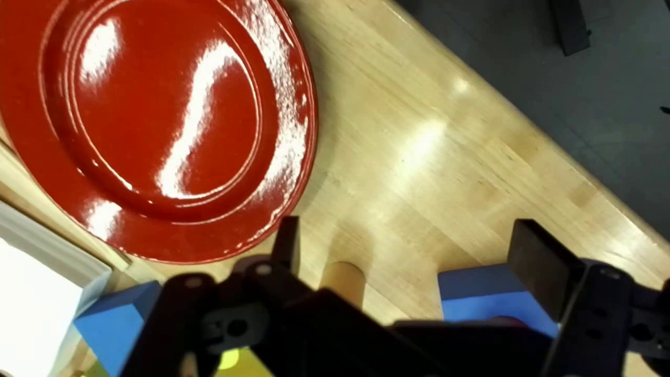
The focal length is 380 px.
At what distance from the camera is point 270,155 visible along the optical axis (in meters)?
0.29

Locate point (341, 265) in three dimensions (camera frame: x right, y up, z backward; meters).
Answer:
(0.005, -0.064, -0.322)

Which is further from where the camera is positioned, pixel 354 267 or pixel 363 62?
pixel 354 267

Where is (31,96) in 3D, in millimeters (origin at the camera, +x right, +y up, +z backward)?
(-236, 72, -298)

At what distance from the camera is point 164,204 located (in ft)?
1.08

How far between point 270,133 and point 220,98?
4.7 centimetres

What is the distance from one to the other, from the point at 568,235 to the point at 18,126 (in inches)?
17.13

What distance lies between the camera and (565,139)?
1067 millimetres

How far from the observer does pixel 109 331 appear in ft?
1.15

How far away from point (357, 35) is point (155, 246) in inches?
9.35

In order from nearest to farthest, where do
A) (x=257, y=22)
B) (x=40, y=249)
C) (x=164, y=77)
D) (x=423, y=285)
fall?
(x=257, y=22) → (x=164, y=77) → (x=423, y=285) → (x=40, y=249)

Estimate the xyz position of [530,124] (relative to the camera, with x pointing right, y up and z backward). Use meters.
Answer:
(0.133, 0.044, -0.262)

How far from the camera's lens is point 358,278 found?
315 mm

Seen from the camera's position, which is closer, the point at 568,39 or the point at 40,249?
the point at 40,249

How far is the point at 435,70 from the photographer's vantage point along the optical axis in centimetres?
25.9

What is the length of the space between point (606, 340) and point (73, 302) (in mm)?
402

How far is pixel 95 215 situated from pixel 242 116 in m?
0.16

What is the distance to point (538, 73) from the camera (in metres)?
1.03

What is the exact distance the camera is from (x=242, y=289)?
0.362 feet

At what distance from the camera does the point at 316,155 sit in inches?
11.63

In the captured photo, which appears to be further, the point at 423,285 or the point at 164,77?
the point at 423,285

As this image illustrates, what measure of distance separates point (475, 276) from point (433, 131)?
117 mm

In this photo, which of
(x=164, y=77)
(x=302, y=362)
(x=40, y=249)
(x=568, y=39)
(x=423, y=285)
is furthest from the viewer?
(x=568, y=39)
